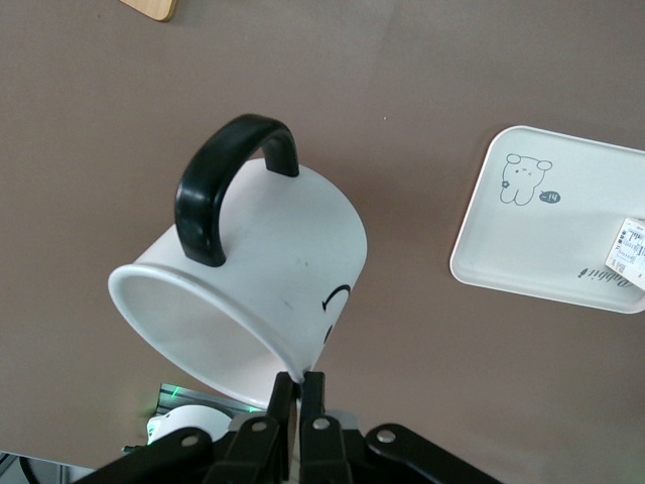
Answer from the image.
(1) For the spot at column 519, row 365 and the spot at column 140, row 111, how much farther from the camera is the first?
A: 140 millimetres
B: 232 millimetres
Solution: A
(2) Seen from the camera, which is farther off, the spot at column 143, row 279 or the spot at column 276, row 92?
A: the spot at column 143, row 279
B: the spot at column 276, row 92
Solution: B
(3) The spot at column 110, row 351 is it farther from camera than the spot at column 621, row 155?
A: No
B: Yes
Solution: B
(4) Please estimate how far the spot at column 519, row 365 lies from the spot at column 110, row 351.
A: 664 millimetres
B: 473 millimetres
Solution: A
